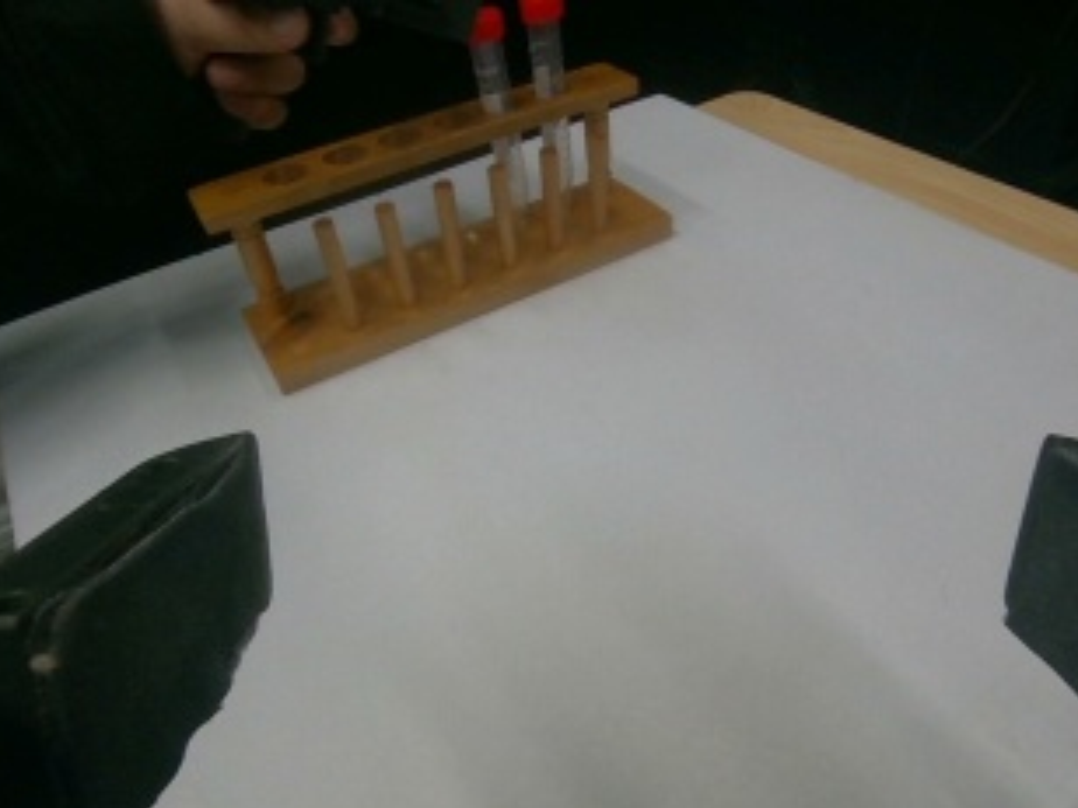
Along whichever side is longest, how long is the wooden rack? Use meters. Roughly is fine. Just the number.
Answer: 0.20
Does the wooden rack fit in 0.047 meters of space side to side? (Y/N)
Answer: N
